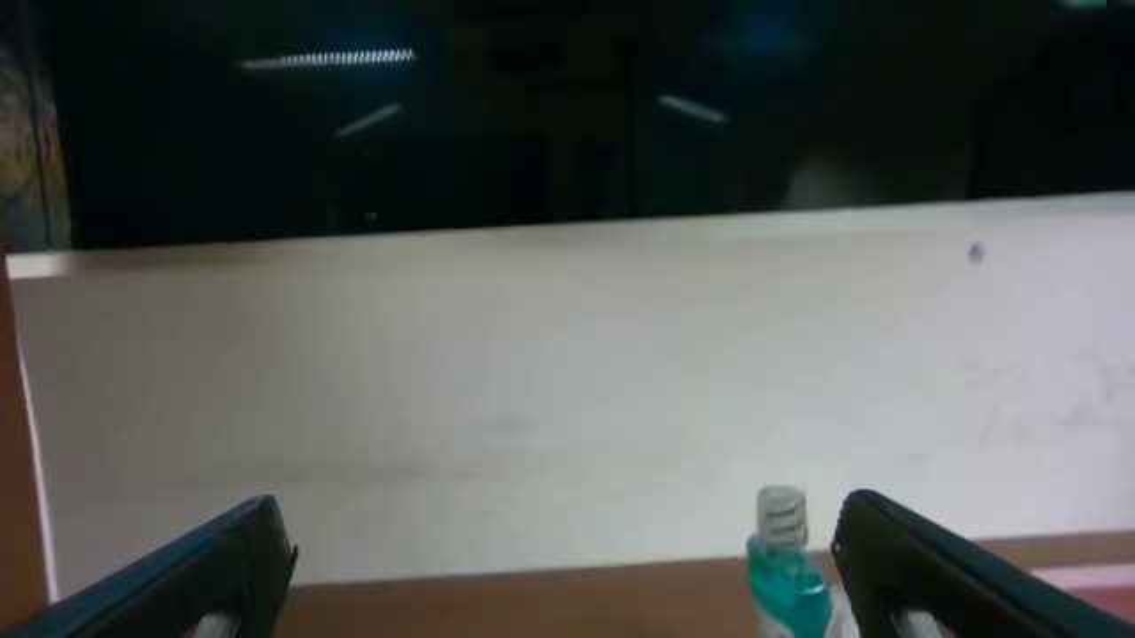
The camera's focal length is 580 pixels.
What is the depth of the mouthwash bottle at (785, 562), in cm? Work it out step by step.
Real span: about 4.1 cm
Edge pixels: (749, 569), (810, 558)
Span in pixels = sqrt((810 - 749)^2 + (569 - 558)^2) = 62 px
Distance from the camera = focal length * real span / span in pixels = 580 * 4.1 / 62 = 38.4 cm
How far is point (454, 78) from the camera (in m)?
0.66
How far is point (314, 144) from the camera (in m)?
0.66
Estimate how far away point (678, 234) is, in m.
0.64
